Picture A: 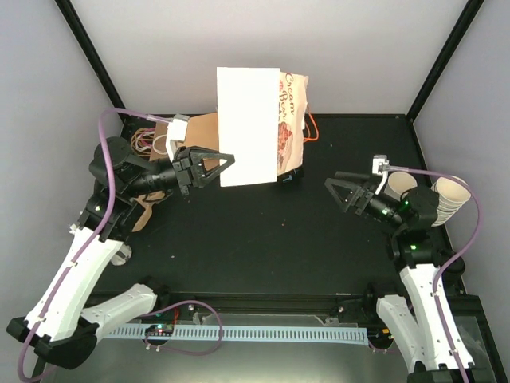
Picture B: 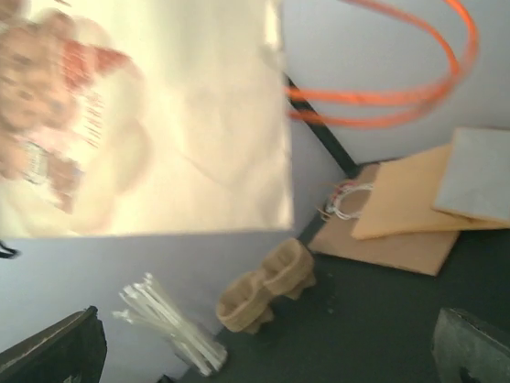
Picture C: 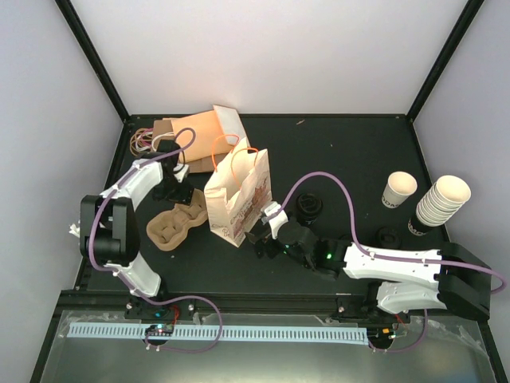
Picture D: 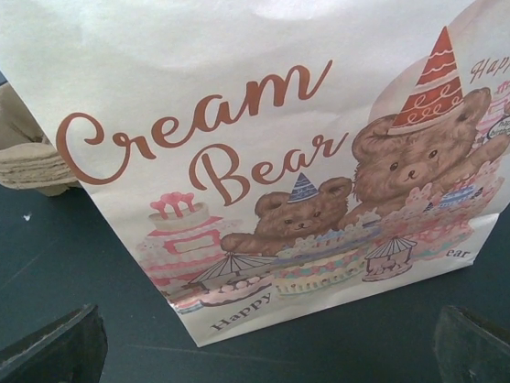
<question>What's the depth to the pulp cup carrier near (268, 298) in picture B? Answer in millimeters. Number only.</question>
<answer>672</answer>
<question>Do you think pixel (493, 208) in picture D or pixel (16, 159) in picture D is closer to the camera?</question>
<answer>pixel (493, 208) in picture D</answer>
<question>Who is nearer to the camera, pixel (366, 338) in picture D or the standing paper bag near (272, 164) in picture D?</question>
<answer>standing paper bag near (272, 164) in picture D</answer>
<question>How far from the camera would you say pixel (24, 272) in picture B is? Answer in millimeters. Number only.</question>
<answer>712</answer>
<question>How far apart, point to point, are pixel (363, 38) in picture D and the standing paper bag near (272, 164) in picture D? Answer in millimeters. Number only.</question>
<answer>50</answer>
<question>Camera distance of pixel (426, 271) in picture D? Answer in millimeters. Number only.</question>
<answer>247</answer>
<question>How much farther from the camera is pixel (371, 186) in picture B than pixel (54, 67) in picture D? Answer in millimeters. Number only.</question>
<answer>671</answer>
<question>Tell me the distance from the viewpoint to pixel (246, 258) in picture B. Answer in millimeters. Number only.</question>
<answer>911</answer>
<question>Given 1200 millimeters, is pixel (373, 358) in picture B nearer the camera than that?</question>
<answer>Yes</answer>
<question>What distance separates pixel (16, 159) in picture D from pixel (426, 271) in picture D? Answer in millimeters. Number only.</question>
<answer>302</answer>
